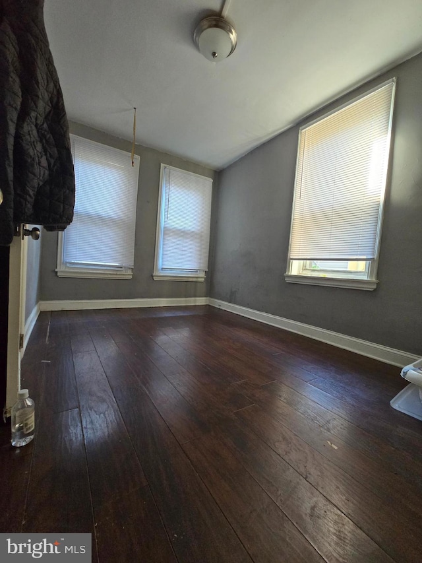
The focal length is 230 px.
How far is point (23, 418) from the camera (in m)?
0.814
